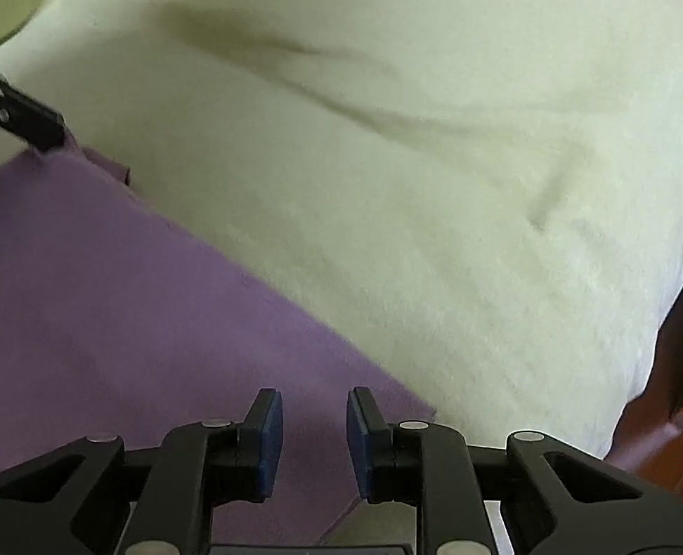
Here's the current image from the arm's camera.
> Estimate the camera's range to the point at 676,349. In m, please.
Roughly 0.635 metres.
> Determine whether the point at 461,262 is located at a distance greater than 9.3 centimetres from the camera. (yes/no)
Yes
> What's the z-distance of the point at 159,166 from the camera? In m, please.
Looks like 0.279 metres.
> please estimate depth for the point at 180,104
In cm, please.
About 31.3 centimetres from the camera.
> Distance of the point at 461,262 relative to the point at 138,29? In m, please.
Approximately 0.342 metres.
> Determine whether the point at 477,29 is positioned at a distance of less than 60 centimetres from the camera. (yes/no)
Yes
